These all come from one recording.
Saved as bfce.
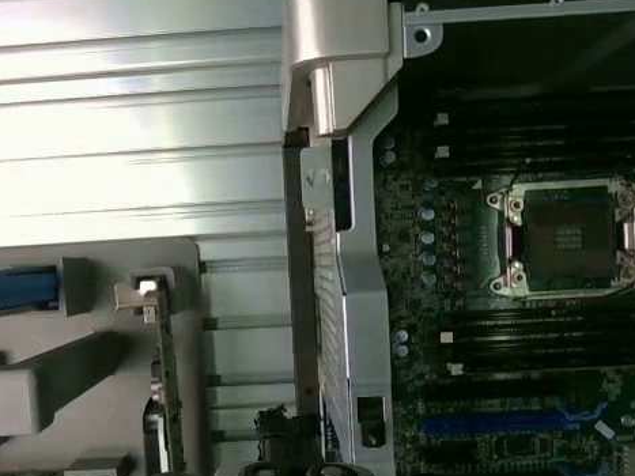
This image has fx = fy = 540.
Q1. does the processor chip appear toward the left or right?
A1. right

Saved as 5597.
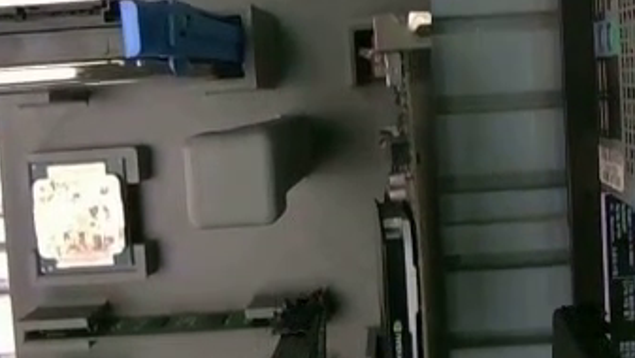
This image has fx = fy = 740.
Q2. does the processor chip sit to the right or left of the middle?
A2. left

